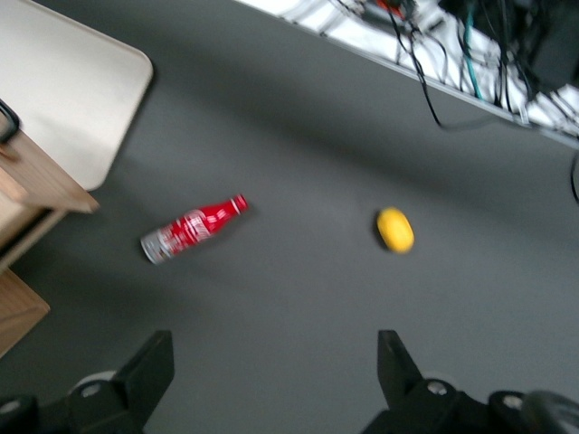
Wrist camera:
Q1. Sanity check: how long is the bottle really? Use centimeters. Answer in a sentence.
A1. The estimated length of the bottle is 19.4 cm.

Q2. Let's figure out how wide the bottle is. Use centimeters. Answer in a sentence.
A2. For the bottle, the width is 5.4 cm.

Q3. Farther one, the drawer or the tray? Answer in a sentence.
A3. Ranking the drawer and the tray by depth, the farther comes out as the tray.

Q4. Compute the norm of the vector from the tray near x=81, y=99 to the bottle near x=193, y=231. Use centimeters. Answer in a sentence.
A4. Measured in 3D, the distance from the tray to the bottle is 31.8 cm.

